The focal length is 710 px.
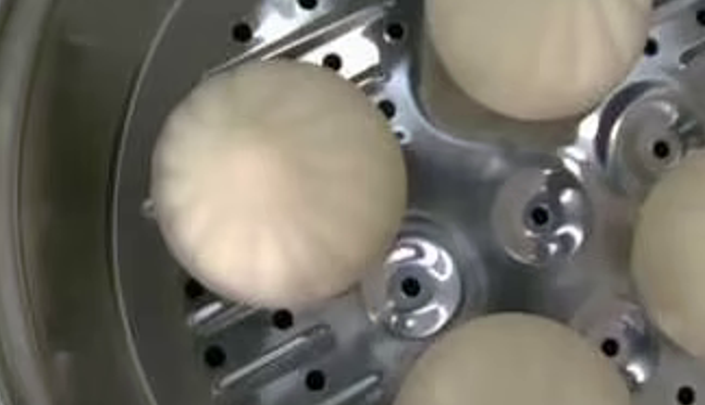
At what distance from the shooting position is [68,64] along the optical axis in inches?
8.55

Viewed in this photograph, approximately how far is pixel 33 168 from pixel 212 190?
0.146 feet

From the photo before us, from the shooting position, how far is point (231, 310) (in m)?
0.247

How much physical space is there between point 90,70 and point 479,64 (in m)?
0.116

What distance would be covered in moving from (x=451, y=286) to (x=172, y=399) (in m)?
0.098

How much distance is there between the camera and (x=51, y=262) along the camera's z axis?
204mm

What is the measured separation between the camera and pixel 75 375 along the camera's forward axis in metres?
0.198

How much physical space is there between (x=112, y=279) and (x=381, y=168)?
0.096 metres

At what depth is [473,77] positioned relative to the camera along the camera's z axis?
231mm

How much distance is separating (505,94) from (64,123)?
0.130 meters

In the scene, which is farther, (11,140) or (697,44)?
(697,44)

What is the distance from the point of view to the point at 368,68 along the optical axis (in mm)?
258

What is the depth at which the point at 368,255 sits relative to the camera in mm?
217

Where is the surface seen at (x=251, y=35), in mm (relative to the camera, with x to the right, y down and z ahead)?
(-34, -58, 267)

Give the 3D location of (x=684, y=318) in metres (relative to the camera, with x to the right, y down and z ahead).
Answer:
(0.105, 0.036, 0.211)

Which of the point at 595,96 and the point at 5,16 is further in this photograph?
the point at 595,96

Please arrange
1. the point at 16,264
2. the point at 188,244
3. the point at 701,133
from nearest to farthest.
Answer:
the point at 16,264 < the point at 188,244 < the point at 701,133

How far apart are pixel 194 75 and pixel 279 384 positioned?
0.358ft

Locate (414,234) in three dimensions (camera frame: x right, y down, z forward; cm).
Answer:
(2.2, 1.1, 24.6)

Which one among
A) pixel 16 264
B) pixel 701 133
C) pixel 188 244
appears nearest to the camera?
pixel 16 264

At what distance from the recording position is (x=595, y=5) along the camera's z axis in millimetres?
212

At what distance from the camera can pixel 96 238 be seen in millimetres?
238
